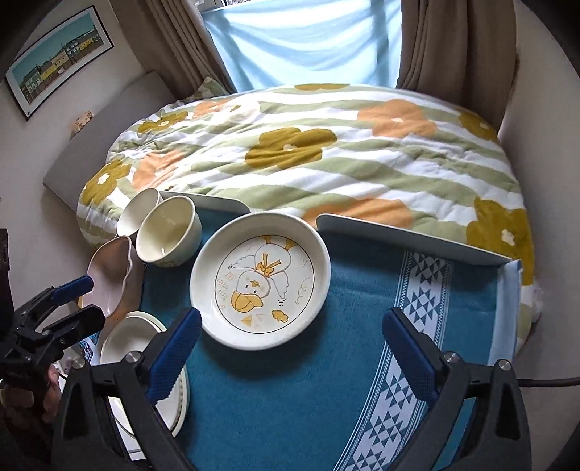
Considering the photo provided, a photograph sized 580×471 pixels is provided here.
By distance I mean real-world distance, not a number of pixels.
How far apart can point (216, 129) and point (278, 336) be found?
92.2 centimetres

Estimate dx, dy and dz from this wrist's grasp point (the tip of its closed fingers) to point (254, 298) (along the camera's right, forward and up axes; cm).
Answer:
(-4.6, 12.9, -2.2)

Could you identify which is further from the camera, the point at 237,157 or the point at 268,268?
the point at 237,157

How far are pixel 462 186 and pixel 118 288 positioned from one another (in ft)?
2.797

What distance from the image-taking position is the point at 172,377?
0.073 meters

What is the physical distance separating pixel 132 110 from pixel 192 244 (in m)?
1.469

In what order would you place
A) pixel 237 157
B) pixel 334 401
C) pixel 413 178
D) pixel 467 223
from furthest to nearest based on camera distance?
pixel 237 157 → pixel 413 178 → pixel 467 223 → pixel 334 401

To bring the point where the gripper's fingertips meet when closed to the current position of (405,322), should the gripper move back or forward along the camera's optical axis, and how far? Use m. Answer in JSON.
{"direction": "back", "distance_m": 0.040}

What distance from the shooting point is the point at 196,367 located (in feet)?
0.776

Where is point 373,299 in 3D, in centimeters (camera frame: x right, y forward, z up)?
(9.1, 23.6, -5.7)

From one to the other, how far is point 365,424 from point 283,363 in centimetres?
11.7

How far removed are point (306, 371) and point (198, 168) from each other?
2.467 ft

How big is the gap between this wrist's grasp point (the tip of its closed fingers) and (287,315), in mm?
114

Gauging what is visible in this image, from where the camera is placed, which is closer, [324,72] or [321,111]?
[321,111]

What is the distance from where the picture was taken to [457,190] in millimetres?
472

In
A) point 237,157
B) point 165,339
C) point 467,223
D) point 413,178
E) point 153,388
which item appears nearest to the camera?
point 153,388

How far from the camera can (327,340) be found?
227 mm

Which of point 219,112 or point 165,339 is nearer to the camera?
point 165,339

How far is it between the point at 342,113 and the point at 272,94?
391mm

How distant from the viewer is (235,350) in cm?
24.0

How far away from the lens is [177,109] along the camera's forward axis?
1.067m

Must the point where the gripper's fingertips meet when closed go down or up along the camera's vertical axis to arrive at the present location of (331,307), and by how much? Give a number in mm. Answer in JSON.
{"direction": "down", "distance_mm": 29}

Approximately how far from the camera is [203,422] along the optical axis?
0.197 metres

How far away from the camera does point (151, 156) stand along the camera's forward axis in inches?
33.13

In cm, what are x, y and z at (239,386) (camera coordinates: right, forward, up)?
(-6.1, 21.8, -15.8)

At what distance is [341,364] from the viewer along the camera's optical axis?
0.211m

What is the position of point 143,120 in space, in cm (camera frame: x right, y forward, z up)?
(-91.1, 97.3, 78.2)
